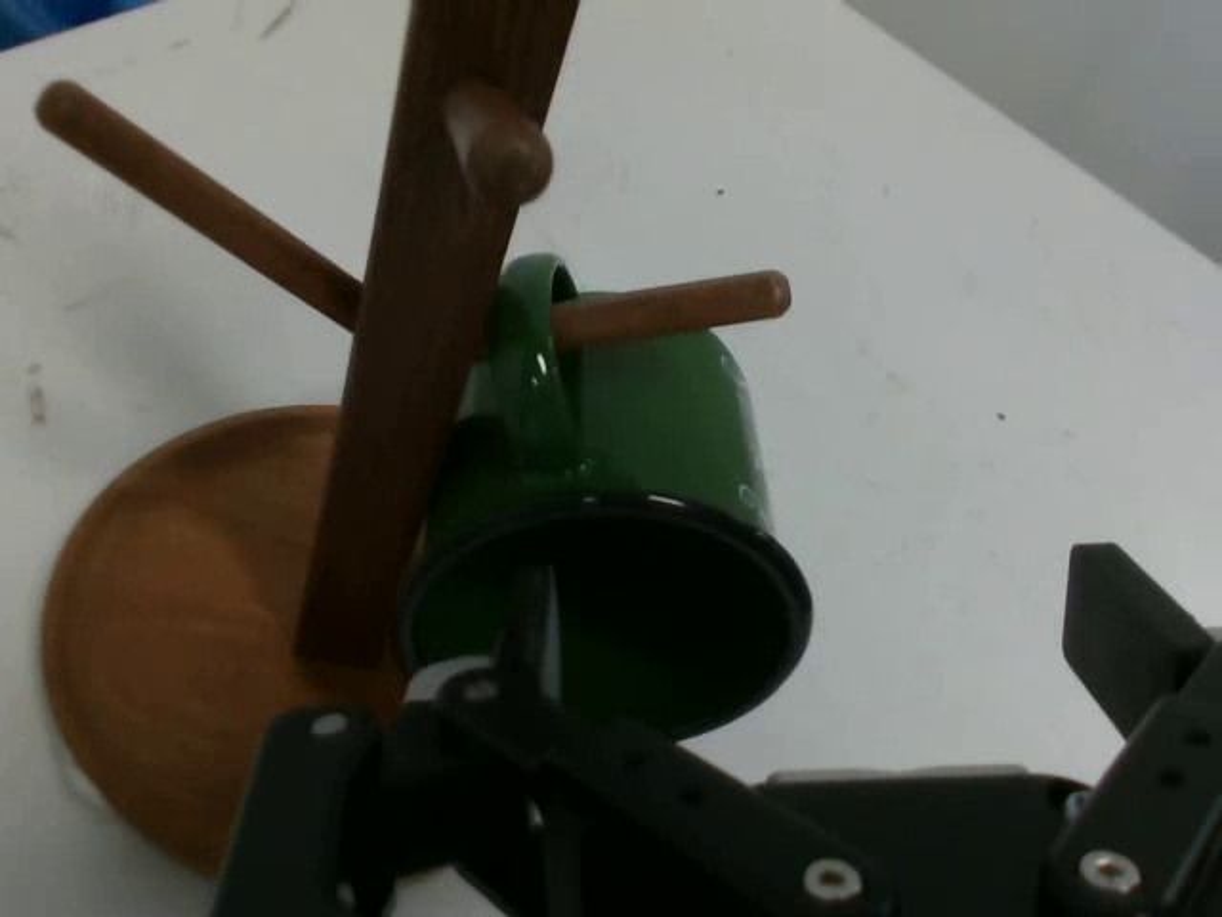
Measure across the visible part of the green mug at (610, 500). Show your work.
True size ≈ 7.5 cm
Edge pixels: (447, 452), (787, 554)
Apparent size = √((787 − 447)² + (554 − 452)²) = 355 px
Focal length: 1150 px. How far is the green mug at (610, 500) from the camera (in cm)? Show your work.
Depth = focal length × true size ÷ apparent size = 1150 × 7.5 ÷ 355 = 24.3 cm
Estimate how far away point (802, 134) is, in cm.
55.5
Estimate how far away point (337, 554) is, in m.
0.272
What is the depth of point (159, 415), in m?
0.363
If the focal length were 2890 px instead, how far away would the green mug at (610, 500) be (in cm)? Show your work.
Depth = focal length × true size ÷ apparent size = 2890 × 7.5 ÷ 355 = 61.1 cm
